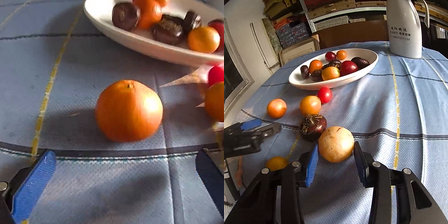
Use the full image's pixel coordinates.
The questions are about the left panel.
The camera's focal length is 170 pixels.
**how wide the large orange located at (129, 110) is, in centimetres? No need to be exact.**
around 5 cm

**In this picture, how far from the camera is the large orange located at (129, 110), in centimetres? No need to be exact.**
around 10 cm

